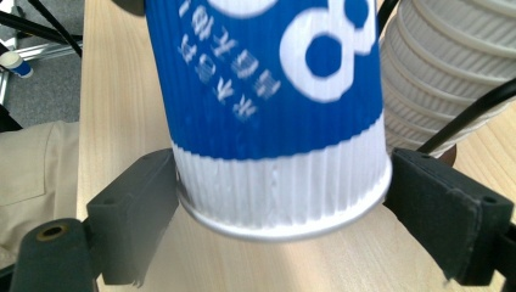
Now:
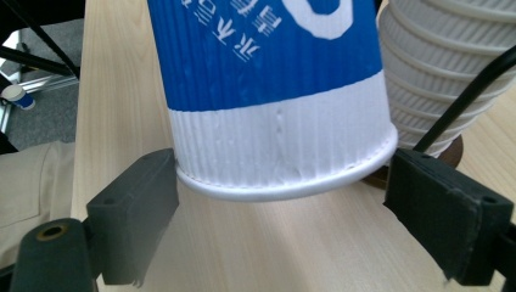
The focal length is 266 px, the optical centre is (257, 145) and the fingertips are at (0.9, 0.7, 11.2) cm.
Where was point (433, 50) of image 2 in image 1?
[435, 73]
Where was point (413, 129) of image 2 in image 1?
[408, 140]
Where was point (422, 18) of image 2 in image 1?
[427, 41]
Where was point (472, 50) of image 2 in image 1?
[471, 78]
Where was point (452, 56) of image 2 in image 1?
[451, 81]
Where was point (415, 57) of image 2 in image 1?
[417, 77]
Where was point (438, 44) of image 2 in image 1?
[440, 68]
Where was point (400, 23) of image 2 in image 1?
[406, 42]
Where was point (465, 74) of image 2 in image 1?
[463, 98]
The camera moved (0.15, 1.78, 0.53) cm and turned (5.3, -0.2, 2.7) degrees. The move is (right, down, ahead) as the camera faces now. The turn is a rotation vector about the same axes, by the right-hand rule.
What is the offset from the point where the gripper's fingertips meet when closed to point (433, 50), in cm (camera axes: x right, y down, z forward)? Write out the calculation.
In image 1: (435, 73)
Lens distortion: small
With the camera's turn undone = (435, 73) rotated by (-5.3, 0.2, -2.7) degrees = (430, 91)
Parallax in y = 91 - 50 = 41 px
Pixels from centre = 91 - 145 = -54 px
Depth = (focal length · move down - pixels from centre · move ahead) / parallax = (266 · 1.78 - (-54) · 0.53) / 41 = (473.48 - (-28.62)) / 41 = 502.1 / 41 = 12.2 cm
Right of the camera = (x - centre x) · depth / focal length = (433 - 257) · 12.2 / 266 = 8.1 cm
Down from the camera = (y - centre y) · depth / focal length = (50 - 145) · 12.2 / 266 = -4.4 cm
From the fingertips = (right, down, depth) - fingertips = (8.1, -4.4, 12.2) - (0.9, 0.7, 11.2) = (7.2, -5.1, 1.0) cm
Between the fingers? no
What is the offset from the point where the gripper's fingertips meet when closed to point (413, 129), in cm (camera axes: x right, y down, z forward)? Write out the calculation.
In image 1: (408, 140)
Lens distortion: small
With the camera's turn undone = (408, 140) rotated by (-5.3, 0.2, -2.7) degrees = (410, 157)
Parallax in y = 157 - 129 = 28 px
Pixels from centre = 157 - 145 = 12 px
Depth = (focal length · move down - pixels from centre · move ahead) / parallax = (266 · 1.78 - 12 · 0.53) / 28 = (473.48 - 6.36) / 28 = 467.12 / 28 = 16.7 cm
Right of the camera = (x - centre x) · depth / focal length = (413 - 257) · 16.7 / 266 = 9.8 cm
Down from the camera = (y - centre y) · depth / focal length = (129 - 145) · 16.7 / 266 = -1.0 cm
From the fingertips = (right, down, depth) - fingertips = (9.8, -1.0, 16.7) - (0.9, 0.7, 11.2) = (8.9, -1.7, 5.5) cm
Between the fingers? no
